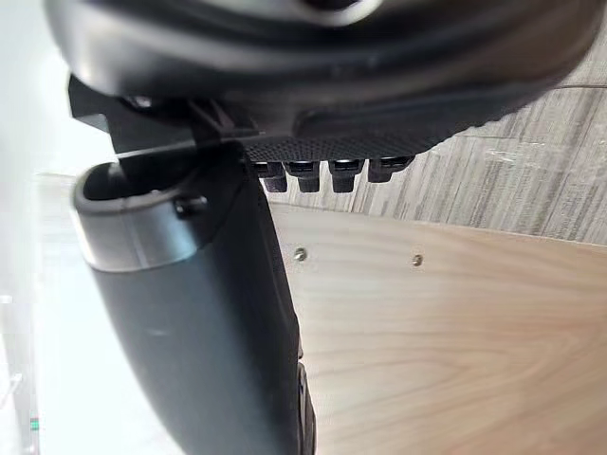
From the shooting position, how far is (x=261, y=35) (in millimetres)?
39

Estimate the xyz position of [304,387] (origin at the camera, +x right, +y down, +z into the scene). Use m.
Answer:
(-0.001, 0.050, 0.093)

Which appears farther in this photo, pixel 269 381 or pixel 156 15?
pixel 269 381

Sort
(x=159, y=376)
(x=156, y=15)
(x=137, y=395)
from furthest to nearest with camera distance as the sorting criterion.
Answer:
(x=137, y=395) > (x=159, y=376) > (x=156, y=15)

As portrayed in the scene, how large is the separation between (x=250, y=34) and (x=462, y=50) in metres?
0.031

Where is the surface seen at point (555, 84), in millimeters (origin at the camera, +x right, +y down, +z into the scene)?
(47, -28, 54)

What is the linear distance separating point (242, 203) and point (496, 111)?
0.169ft

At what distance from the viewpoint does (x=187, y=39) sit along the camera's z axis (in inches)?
1.54

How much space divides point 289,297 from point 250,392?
24mm

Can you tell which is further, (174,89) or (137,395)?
(137,395)

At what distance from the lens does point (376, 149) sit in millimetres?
73

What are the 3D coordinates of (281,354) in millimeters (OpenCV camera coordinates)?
(-6, 28, 64)

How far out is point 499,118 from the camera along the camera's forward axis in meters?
0.060

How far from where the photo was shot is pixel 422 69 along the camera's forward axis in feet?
0.144

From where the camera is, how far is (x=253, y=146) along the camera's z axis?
68mm

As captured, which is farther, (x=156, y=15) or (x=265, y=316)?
(x=265, y=316)

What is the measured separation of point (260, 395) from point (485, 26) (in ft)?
0.251

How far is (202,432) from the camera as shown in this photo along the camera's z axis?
0.062m

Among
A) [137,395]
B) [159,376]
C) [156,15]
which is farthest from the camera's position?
[137,395]

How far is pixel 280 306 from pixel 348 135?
0.041 metres

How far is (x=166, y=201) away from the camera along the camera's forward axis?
0.045 meters

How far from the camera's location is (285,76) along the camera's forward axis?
0.145 ft
